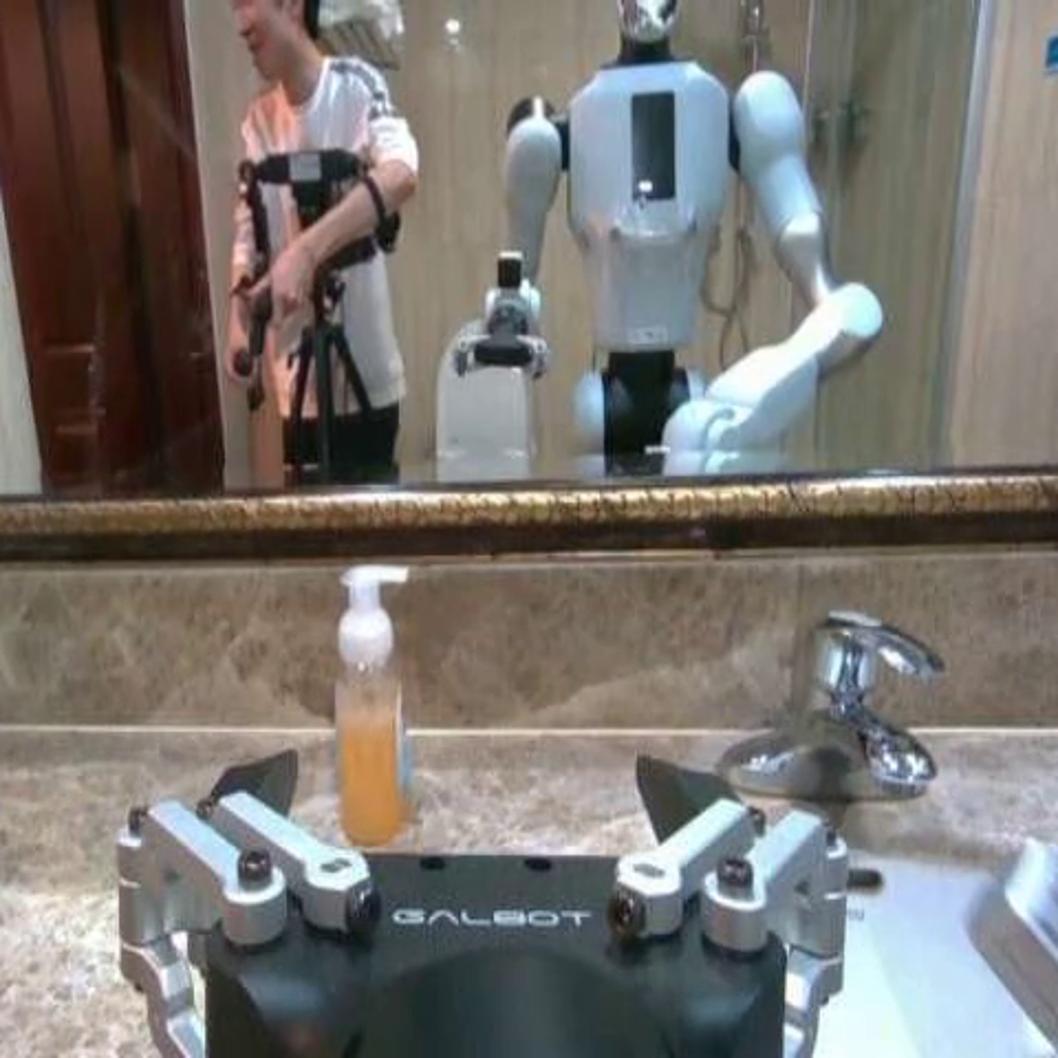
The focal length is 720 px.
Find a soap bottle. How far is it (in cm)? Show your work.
Position in the image: (366, 693)
Edge pixels: (336, 706), (400, 706)
Size in pixels = 400 - 336 = 64 px
Real size ~ 4.7 cm
Distance from the camera = focal length * real size / size in pixels = 720 * 4.7 / 64 = 52.9 cm
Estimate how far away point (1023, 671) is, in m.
0.571
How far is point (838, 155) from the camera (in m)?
2.458
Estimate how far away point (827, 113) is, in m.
2.447
